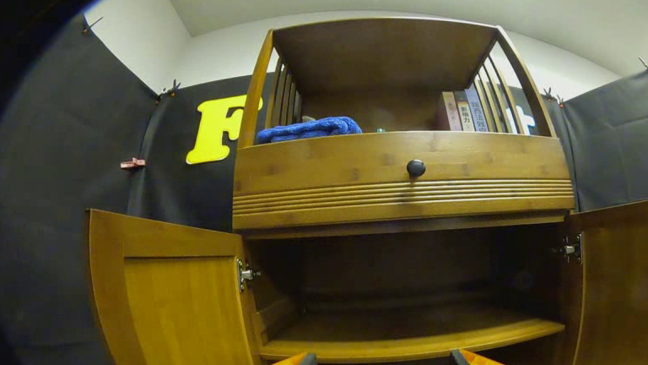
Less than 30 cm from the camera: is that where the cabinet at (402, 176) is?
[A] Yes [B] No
[B] No
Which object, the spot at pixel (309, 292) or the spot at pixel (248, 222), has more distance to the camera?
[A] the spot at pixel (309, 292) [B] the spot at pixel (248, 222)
[A] the spot at pixel (309, 292)
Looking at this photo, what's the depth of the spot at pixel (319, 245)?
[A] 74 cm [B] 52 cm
[A] 74 cm
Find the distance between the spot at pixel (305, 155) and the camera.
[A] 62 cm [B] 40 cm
[B] 40 cm
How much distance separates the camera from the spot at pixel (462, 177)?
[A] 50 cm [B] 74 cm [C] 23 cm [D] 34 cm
[D] 34 cm
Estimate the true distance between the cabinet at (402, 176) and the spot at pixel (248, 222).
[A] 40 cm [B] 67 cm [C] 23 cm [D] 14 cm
[C] 23 cm
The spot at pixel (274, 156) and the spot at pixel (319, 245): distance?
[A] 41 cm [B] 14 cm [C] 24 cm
[A] 41 cm
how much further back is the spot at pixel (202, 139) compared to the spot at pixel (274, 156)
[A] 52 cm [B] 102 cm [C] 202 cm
[A] 52 cm
